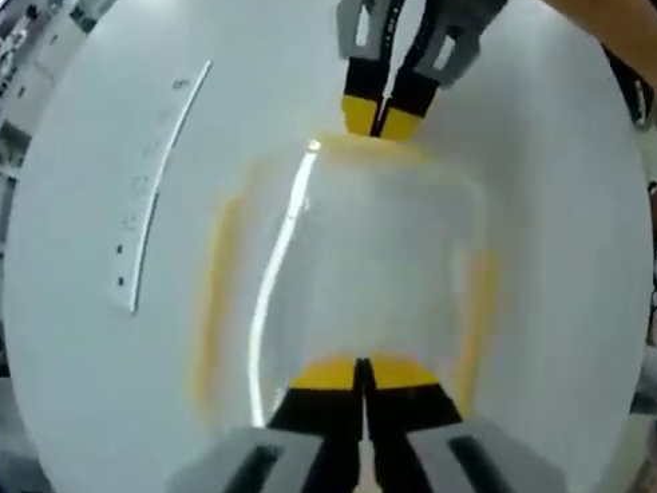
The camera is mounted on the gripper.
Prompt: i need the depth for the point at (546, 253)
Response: 0.179m

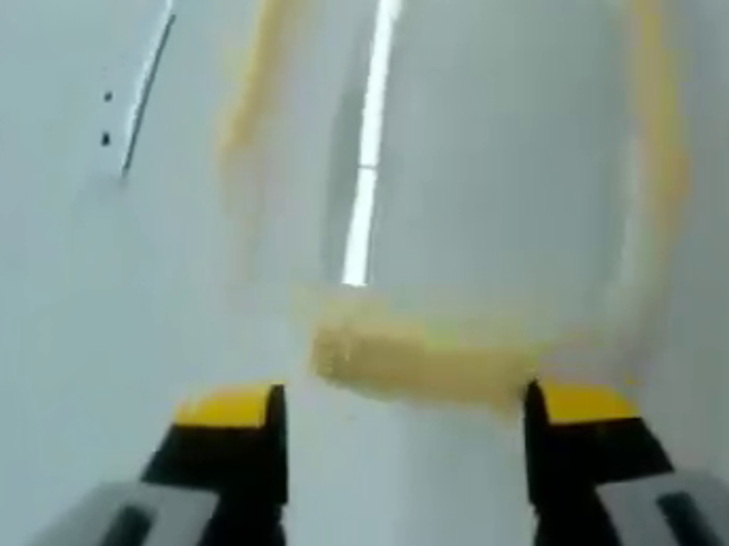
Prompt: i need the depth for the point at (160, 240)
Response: 0.243m

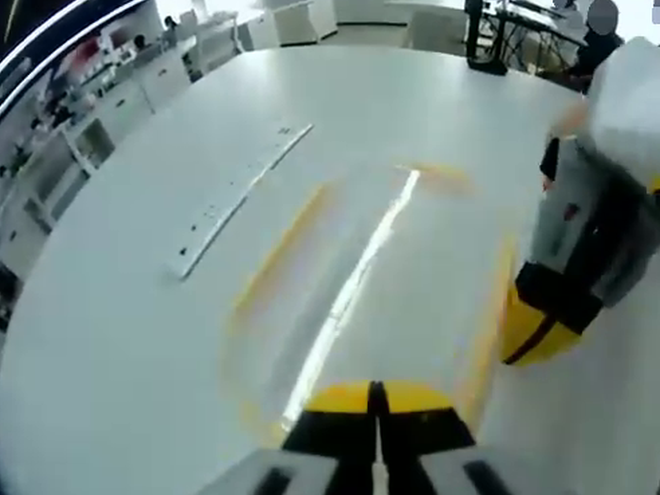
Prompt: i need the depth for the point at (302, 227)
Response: 0.287m

